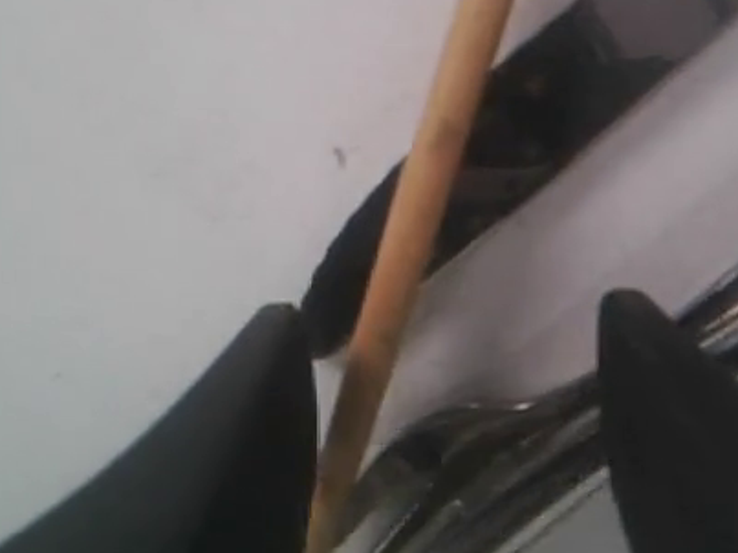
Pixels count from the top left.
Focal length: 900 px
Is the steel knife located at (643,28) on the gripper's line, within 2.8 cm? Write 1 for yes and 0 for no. 0
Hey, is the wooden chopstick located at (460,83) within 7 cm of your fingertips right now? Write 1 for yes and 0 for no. 1
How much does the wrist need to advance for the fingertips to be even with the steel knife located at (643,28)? 1.9 cm in the pointing direction.
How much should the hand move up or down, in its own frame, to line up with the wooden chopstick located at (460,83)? The gripper should go 4.3 cm up.
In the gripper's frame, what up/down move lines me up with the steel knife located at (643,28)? The gripper should go 4.8 cm up.
